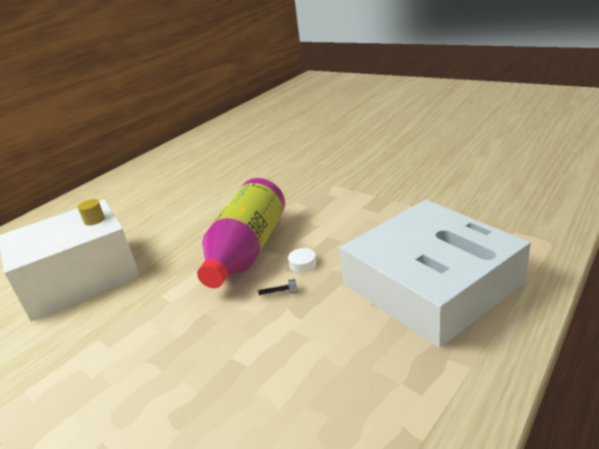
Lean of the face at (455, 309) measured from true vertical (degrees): 0
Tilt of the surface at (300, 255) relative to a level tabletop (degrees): 0
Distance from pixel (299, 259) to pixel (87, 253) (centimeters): 24
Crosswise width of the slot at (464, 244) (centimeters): 2
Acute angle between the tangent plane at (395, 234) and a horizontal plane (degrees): 0
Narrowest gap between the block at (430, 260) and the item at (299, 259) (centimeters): 5
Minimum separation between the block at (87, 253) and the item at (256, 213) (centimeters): 9
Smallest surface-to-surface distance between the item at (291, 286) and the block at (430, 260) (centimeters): 5
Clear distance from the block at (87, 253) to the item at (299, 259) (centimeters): 18
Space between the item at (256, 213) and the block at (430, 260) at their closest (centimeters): 10
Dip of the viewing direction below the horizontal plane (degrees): 31
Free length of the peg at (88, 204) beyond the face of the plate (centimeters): 2
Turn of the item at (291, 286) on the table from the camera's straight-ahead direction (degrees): 87
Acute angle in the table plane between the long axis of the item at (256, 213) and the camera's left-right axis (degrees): 74
